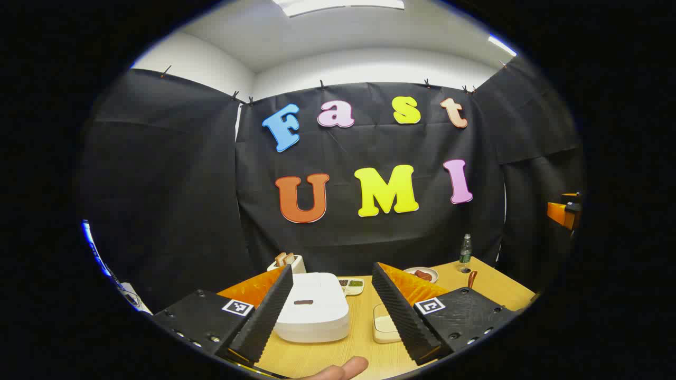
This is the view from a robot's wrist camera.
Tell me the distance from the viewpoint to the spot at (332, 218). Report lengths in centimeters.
Along the camera's viewing axis, the spot at (332, 218) is 93.3 centimeters out.
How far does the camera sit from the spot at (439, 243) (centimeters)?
From the viewpoint of this photo, the spot at (439, 243) is 83.3 centimeters away.
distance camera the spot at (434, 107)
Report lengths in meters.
From the viewpoint of this photo, the spot at (434, 107) is 0.921 meters away.
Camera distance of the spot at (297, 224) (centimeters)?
Relative to the camera, the spot at (297, 224) sits at a depth of 94.8 centimeters.
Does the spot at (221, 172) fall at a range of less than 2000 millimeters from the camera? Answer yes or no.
Yes
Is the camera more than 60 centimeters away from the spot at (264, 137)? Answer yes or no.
Yes
